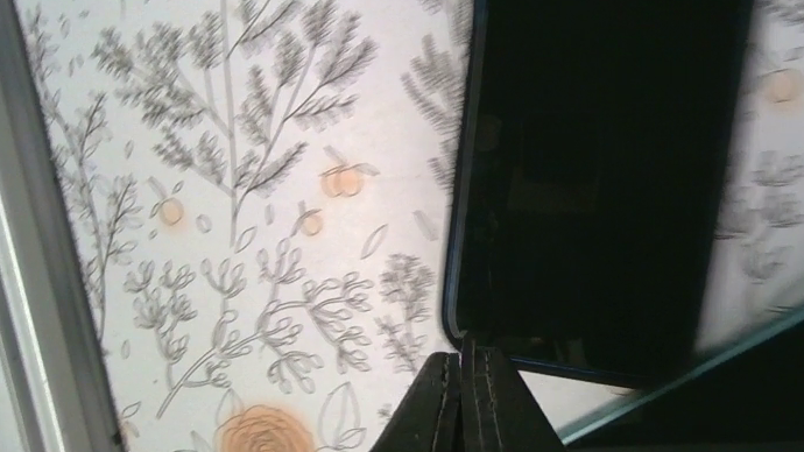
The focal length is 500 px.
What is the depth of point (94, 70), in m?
0.18
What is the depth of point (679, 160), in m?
0.14
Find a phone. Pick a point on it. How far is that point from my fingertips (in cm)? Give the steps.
Where the fingertips would meet: at (471, 379), depth ≈ 9.5 cm
Phone: at (614, 4), depth ≈ 14.5 cm
Forward = object depth − fingertip depth = 14.5 − 9.5 = 5.0 cm
Right of the fingertips ≈ 4.3 cm
Down from the fingertips ≈ -9.1 cm
Straight-line distance = √(forward² + right² + down²) = √(5.0² + 4.3² + (-9.1)²) = 11.2 cm
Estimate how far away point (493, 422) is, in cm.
6.6
